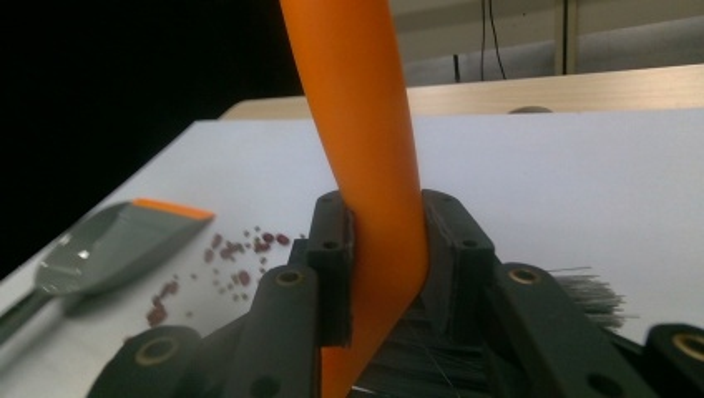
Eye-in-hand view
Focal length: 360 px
<question>Has the surface at (122, 269) got more than 20 cm of space between it and the camera?
A) No
B) Yes</question>
<answer>B</answer>
<question>what depth is the surface at (462, 194) at
A) 29.1 cm
B) 18.4 cm</question>
<answer>A</answer>
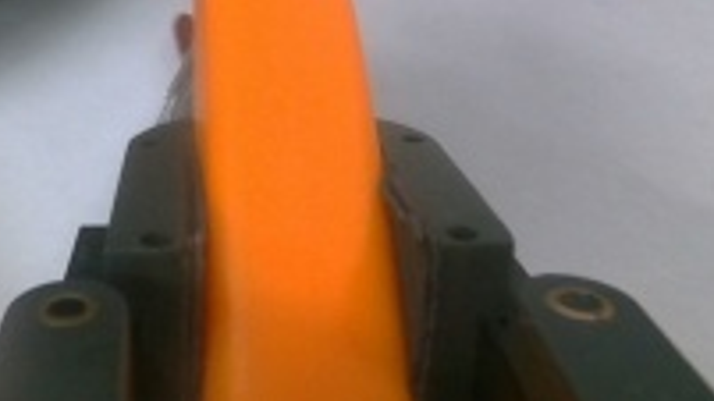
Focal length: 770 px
<question>Has the surface at (424, 353) got more than 5 cm of space between it and the camera?
A) Yes
B) No</question>
<answer>A</answer>
<question>what depth is the surface at (225, 189) at
A) 4.8 cm
B) 8.3 cm</question>
<answer>B</answer>
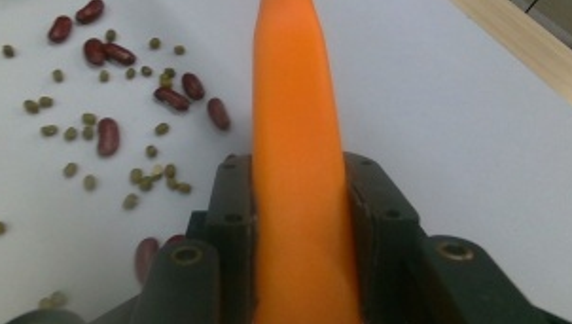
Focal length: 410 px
<question>Has the surface at (116, 80) got more than 30 cm of space between it and the camera?
A) No
B) Yes</question>
<answer>A</answer>
<question>what depth is the surface at (319, 162) at
A) 18.1 cm
B) 8.8 cm
C) 36.9 cm
D) 75.5 cm</question>
<answer>B</answer>
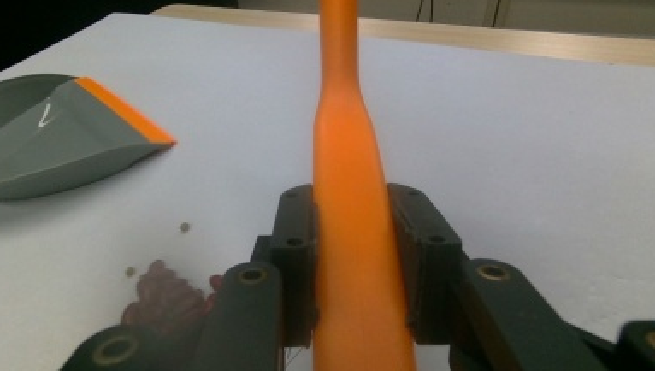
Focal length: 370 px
<question>Has the surface at (161, 144) got more than 20 cm of space between it and the camera?
A) No
B) Yes</question>
<answer>B</answer>
<question>what depth is the surface at (645, 265) at
A) 27.0 cm
B) 18.1 cm</question>
<answer>B</answer>
